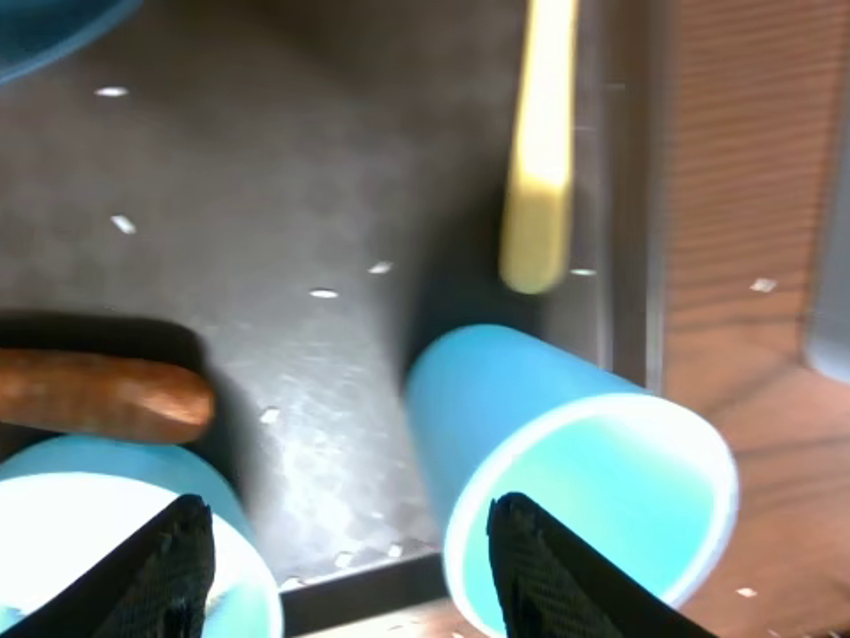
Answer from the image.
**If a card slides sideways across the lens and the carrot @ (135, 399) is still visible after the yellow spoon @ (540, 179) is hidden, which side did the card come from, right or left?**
Right.

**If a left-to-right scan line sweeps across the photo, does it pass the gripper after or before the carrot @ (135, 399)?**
After.

